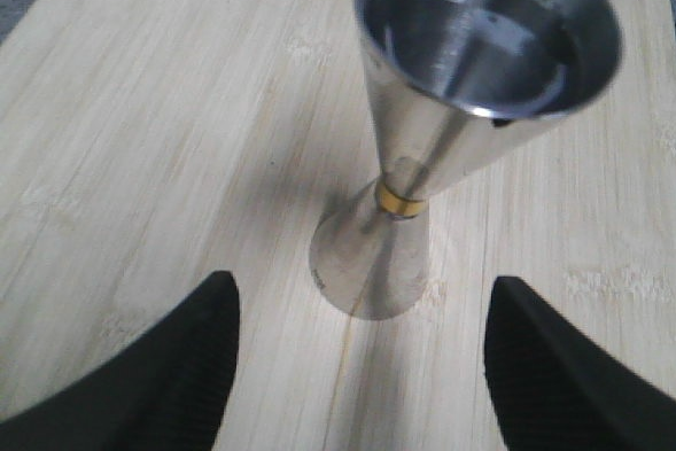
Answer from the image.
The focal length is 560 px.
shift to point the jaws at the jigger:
Right: 0.026 m and up: 0.053 m
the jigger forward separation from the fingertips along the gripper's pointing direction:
0.020 m
